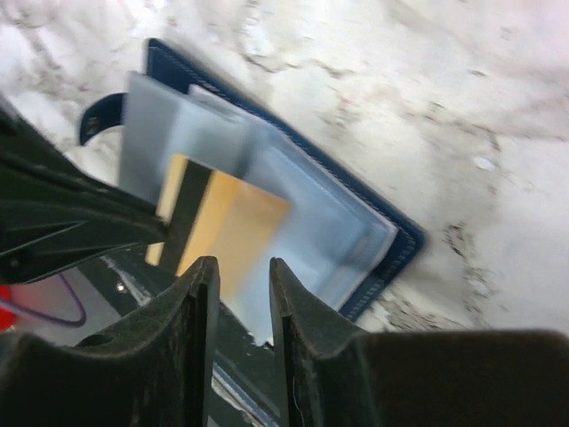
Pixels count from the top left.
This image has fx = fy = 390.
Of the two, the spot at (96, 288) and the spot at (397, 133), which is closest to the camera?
The spot at (397, 133)

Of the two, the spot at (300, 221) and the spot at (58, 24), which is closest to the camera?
The spot at (300, 221)

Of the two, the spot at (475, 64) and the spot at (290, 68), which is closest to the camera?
The spot at (475, 64)

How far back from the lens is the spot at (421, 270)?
15.3 cm

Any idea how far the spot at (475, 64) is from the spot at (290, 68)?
6.8 cm

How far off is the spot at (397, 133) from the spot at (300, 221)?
5.3 cm

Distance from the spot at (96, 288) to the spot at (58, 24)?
24.1 cm

